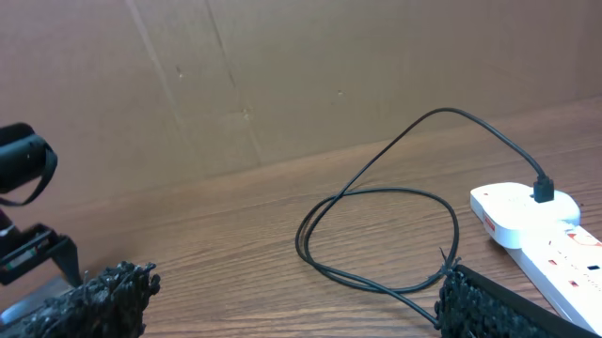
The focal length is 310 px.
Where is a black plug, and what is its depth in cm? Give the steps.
Pixel: (544, 184)
Edges: (543, 176), (543, 201)
Size in the image = 201 - 176 = 25 px
Real size ≈ 2.2 cm
Depth = focal length · real size / size in the image = 310 · 2.2 / 25 = 27.3 cm
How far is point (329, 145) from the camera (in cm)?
63.5
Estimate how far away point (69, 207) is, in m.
0.746
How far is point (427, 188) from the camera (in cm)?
43.3
